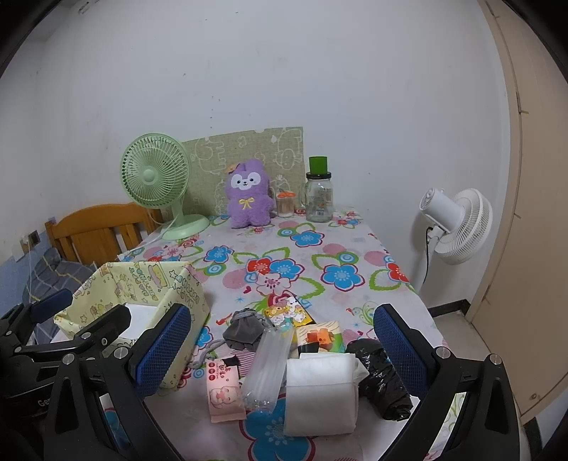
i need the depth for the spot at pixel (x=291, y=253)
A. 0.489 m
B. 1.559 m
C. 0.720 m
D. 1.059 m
A
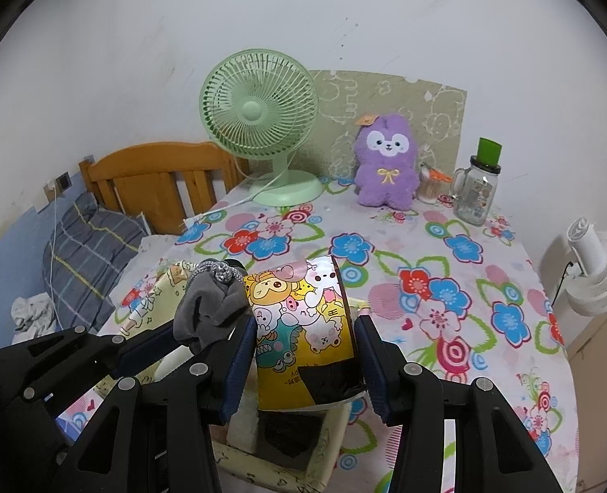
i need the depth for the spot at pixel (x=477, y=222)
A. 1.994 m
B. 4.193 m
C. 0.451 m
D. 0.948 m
C
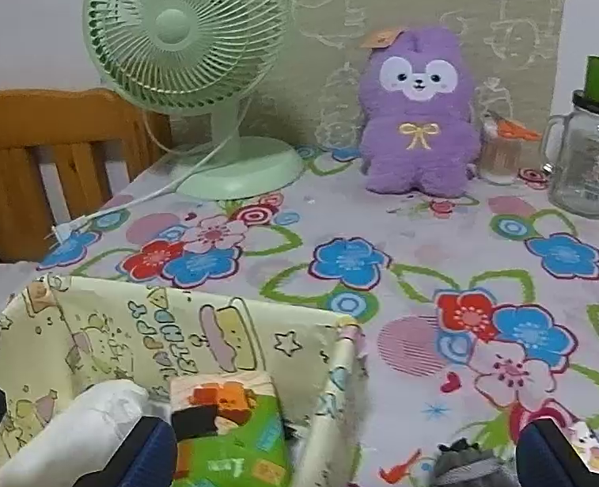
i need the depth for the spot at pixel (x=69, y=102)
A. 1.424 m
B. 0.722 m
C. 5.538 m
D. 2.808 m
B
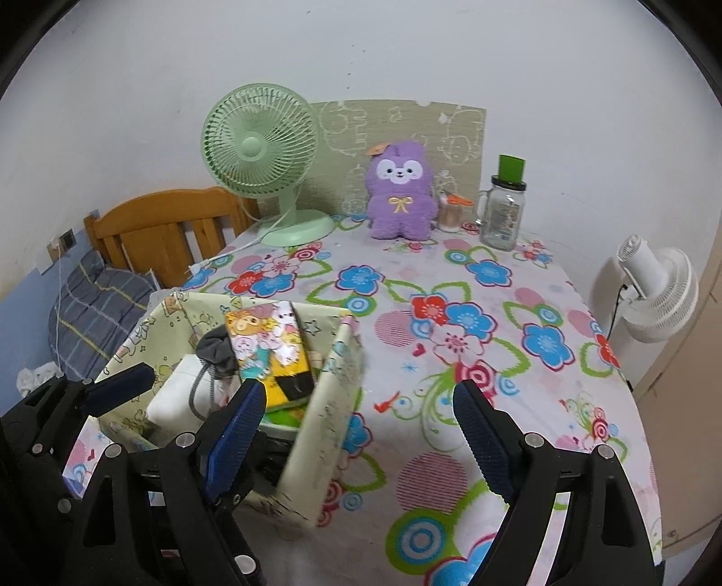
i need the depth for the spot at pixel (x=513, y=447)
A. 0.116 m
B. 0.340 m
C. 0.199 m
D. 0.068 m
D
